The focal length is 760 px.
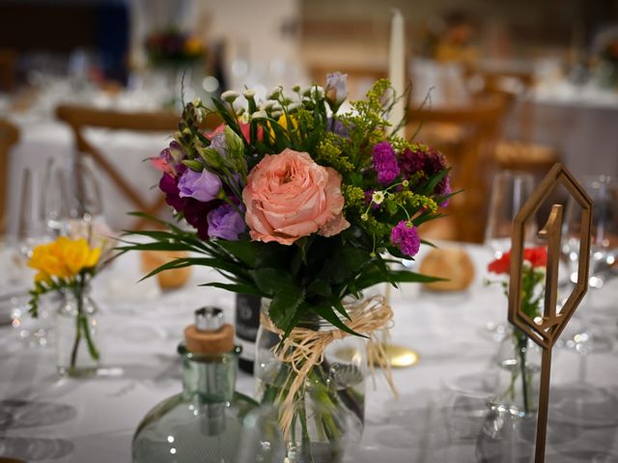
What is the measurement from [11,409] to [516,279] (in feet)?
2.04

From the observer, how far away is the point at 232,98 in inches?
28.8

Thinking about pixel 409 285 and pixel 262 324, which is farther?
pixel 409 285

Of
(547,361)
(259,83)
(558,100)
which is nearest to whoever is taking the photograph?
(547,361)

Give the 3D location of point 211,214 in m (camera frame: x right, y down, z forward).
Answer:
(-0.09, -0.02, 0.73)

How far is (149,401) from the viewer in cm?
94

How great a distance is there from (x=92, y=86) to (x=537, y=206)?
366 centimetres

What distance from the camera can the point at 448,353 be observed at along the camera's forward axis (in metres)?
1.13

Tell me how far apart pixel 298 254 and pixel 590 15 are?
9209mm

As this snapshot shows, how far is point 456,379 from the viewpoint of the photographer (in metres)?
1.04

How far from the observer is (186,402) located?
0.77 metres

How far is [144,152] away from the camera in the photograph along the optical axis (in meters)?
2.62

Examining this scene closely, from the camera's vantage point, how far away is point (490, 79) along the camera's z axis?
17.1ft

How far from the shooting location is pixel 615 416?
3.10 feet

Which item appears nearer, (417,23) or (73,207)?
(73,207)

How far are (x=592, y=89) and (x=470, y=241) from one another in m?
2.76

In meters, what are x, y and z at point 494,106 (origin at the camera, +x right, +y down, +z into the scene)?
(0.64, -0.43, 2.60)

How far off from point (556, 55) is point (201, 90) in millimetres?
6773

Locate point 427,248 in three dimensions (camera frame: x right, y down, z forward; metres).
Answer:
(0.26, 0.04, 1.64)

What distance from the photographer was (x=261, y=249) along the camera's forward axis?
724 mm

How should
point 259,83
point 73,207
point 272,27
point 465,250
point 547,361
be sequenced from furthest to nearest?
point 272,27, point 259,83, point 465,250, point 73,207, point 547,361

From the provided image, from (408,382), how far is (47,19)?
443 inches
